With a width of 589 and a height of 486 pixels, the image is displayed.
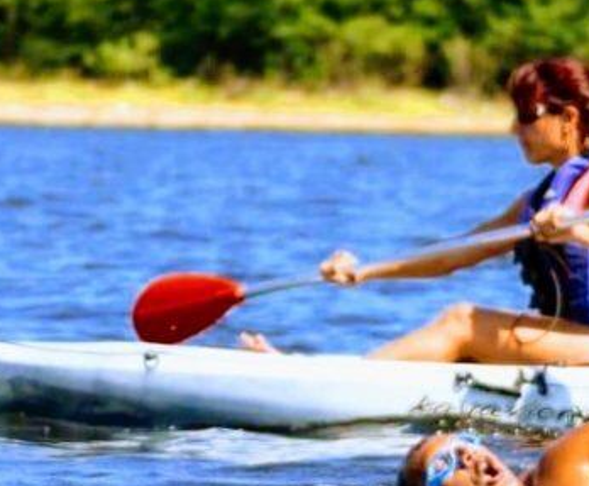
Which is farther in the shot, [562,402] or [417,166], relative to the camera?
[417,166]

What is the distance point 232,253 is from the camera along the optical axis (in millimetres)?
37943

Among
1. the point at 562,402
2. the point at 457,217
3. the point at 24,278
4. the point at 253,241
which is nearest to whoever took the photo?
the point at 562,402

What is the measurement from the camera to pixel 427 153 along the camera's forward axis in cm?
7555

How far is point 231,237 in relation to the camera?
135ft

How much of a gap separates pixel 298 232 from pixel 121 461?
2453 centimetres

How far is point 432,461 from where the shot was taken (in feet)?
47.5

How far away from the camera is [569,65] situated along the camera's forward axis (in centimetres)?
1735

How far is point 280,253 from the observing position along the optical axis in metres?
38.3

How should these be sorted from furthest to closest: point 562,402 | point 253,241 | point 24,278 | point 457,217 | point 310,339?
1. point 457,217
2. point 253,241
3. point 24,278
4. point 310,339
5. point 562,402

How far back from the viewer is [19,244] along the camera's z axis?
38643 millimetres

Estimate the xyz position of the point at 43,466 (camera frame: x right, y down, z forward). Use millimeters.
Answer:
(-813, 723, 17995)

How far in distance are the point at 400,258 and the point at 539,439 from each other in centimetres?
86

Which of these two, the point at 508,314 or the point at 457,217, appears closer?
the point at 508,314

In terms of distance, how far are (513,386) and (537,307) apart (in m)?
0.57

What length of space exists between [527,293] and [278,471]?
649 inches

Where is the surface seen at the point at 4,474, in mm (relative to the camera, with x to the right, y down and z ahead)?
(-913, 729, 17496)

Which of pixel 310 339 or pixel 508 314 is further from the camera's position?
pixel 310 339

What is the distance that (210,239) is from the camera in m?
40.7

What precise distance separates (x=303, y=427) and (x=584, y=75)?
8.11ft

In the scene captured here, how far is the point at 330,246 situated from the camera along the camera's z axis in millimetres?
39969

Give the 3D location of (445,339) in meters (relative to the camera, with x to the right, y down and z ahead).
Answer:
(0.54, 0.34, 19.70)

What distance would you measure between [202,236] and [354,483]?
24.3 metres
